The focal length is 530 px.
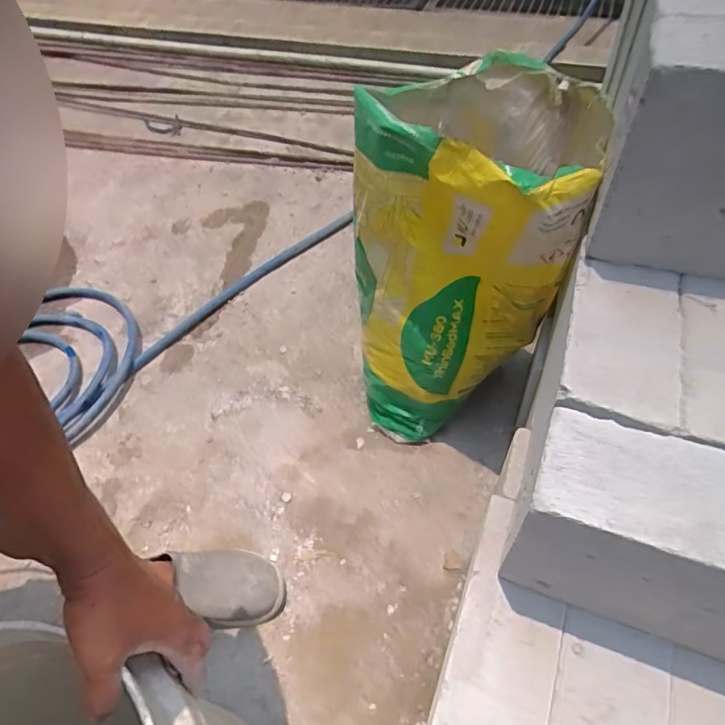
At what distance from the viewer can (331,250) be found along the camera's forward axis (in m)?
1.230

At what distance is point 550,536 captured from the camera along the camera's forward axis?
44.3cm

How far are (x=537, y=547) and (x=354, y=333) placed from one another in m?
0.676

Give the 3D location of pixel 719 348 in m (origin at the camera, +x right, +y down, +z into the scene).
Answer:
(0.332, -0.013, 0.494)

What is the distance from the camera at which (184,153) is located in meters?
1.558

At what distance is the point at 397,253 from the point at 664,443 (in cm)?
39.9

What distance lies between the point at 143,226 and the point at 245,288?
38.5cm

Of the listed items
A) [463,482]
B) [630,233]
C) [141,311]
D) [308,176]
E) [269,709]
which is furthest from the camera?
[308,176]

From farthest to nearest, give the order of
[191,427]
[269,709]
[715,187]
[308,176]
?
[308,176], [191,427], [269,709], [715,187]

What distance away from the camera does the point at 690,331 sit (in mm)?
509

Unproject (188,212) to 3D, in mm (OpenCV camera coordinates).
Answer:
(-455, -393, 1391)

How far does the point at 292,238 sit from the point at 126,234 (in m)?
0.436

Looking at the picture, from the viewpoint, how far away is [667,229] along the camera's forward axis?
53.6 cm

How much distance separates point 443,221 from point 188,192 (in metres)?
1.004

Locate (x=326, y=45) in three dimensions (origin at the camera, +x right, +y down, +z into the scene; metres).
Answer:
(-0.122, -1.079, 1.809)

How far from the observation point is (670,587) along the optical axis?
43.7cm

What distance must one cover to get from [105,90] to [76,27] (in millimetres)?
525

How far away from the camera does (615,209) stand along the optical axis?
0.530m

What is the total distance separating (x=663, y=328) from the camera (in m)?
0.512

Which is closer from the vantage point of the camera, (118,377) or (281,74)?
(118,377)

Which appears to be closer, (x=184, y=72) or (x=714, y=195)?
(x=714, y=195)

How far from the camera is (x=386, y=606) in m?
0.742

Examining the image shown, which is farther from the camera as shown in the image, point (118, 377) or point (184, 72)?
point (184, 72)
